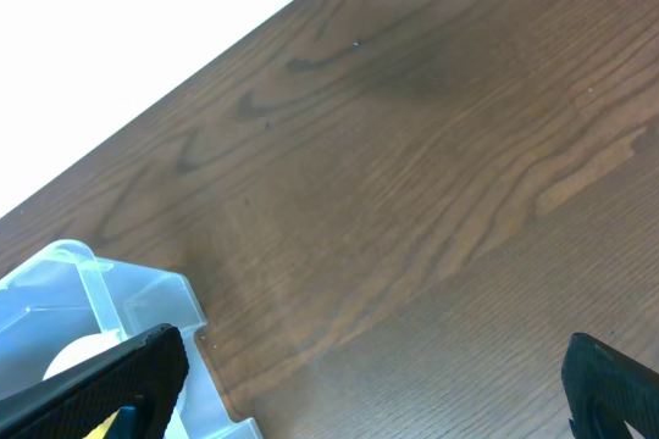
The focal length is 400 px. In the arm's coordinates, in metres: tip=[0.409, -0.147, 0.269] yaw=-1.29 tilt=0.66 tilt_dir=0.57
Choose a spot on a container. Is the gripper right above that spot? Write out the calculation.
Container: at (75, 294)
Going straight down, the gripper lands at: (435, 314)
Offset right in the picture ≈ -0.322 m
Offset up in the picture ≈ 0.015 m
Picture right, in the arm's axes = (cos(yaw), sin(yaw)) = (cos(-1.29), sin(-1.29)) = (0.277, -0.961)
Picture up, in the arm's axes = (-sin(yaw), cos(yaw)) = (0.961, 0.277)
Move = offset right * picture right + offset up * picture up = -0.322 * (0.277, -0.961) + 0.015 * (0.961, 0.277) = (-0.075, 0.314) m
Goal = tip + move = (0.409, -0.147) + (-0.075, 0.314) = (0.334, 0.167) m
Length of the move = sqrt((-0.075)^2 + 0.314^2) = 0.323 m
Lined up (within 0.02 m)? 0.323 >= 0.02, so no
